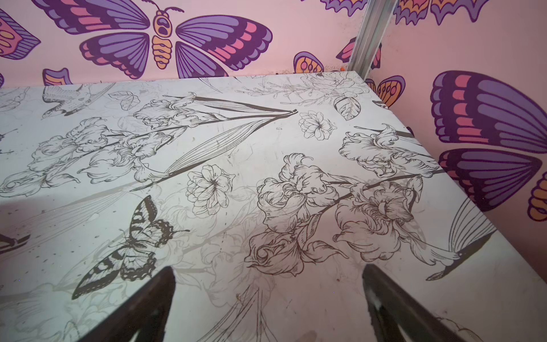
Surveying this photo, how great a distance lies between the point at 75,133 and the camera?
26.7 cm

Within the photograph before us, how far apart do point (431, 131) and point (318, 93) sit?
0.19 metres

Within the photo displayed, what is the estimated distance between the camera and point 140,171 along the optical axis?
0.755 ft

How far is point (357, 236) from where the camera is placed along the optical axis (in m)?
0.19

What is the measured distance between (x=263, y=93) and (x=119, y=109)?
0.772ft

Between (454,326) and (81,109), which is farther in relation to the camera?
(81,109)

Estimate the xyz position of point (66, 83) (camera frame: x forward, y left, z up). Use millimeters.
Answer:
(359, 382, 150)

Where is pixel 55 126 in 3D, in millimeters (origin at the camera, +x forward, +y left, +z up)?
(273, 306, 57)

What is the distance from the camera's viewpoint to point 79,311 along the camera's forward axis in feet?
0.48

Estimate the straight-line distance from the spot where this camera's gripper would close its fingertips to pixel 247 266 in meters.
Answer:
0.08

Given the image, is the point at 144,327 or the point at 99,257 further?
the point at 99,257

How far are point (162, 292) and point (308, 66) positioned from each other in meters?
0.45

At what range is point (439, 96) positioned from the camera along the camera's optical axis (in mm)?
288

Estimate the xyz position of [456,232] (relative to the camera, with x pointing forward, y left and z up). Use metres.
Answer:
(0.197, -0.192, -0.061)

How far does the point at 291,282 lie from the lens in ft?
0.54

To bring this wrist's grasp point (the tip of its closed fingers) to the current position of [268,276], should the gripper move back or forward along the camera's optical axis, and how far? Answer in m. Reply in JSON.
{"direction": "forward", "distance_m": 0.071}

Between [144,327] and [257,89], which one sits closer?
[144,327]

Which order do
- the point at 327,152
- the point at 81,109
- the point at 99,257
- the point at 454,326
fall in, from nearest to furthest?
the point at 454,326, the point at 99,257, the point at 327,152, the point at 81,109

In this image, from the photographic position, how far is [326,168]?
24.5cm

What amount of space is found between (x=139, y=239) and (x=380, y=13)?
0.51 metres

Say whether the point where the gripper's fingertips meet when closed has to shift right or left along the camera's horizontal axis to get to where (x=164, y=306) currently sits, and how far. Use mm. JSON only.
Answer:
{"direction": "left", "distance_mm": 48}

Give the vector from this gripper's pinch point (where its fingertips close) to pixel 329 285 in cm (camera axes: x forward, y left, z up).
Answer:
(6.8, -5.0, -4.2)

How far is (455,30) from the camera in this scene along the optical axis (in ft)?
0.85

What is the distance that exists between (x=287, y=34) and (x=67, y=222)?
42.7 cm

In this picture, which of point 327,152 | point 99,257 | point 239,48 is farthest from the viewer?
point 239,48

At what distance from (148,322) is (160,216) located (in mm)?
130

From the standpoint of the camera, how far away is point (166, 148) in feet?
0.84
